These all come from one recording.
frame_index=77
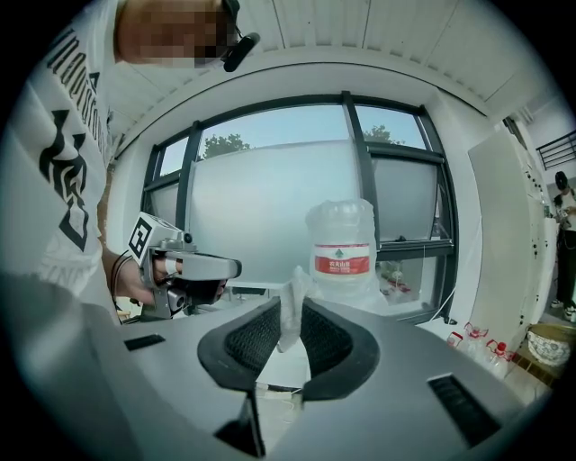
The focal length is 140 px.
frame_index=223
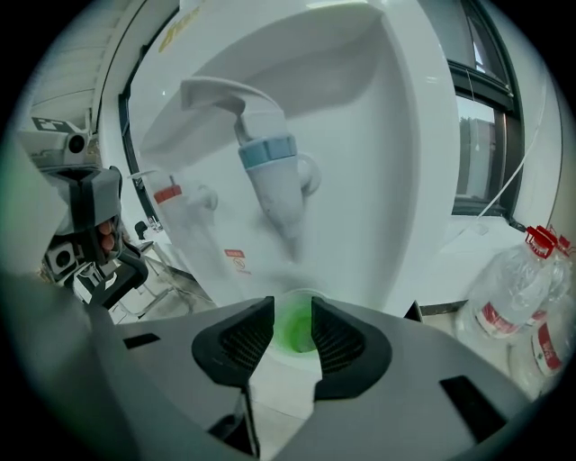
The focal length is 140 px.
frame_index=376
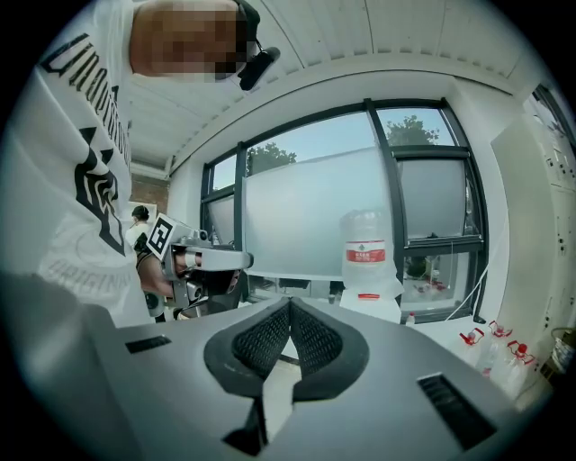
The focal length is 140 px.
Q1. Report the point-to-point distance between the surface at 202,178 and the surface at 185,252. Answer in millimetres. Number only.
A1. 2685

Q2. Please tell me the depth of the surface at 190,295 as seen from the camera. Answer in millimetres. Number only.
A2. 197

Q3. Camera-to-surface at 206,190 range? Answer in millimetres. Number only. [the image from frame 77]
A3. 1200

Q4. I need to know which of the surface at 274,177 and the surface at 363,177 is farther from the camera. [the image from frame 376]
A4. surface at 274,177

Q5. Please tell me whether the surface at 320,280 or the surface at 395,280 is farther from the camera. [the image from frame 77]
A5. surface at 395,280

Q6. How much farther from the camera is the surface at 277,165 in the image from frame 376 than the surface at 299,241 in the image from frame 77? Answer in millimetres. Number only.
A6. 618

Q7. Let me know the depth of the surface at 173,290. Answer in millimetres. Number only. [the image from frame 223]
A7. 986

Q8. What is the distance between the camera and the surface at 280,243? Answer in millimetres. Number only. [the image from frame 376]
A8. 1605

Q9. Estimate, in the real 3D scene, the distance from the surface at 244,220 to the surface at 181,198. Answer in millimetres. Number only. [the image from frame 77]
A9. 772

